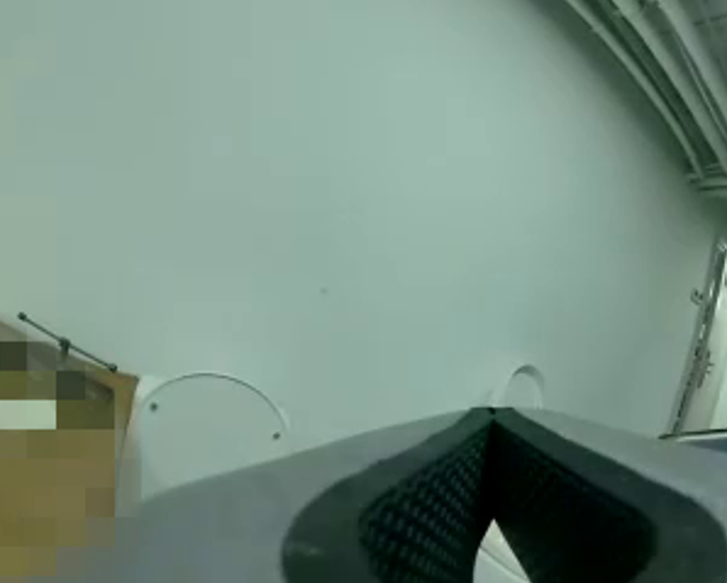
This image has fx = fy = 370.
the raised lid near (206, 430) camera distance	0.9 m.
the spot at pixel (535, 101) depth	1.3 m.
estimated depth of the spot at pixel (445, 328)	1.3 m.
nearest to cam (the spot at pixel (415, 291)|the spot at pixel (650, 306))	The spot at pixel (415, 291).
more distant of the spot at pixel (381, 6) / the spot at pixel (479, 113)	The spot at pixel (479, 113).
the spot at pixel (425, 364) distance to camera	1.3 m.
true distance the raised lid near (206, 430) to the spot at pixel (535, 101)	1.6 m.
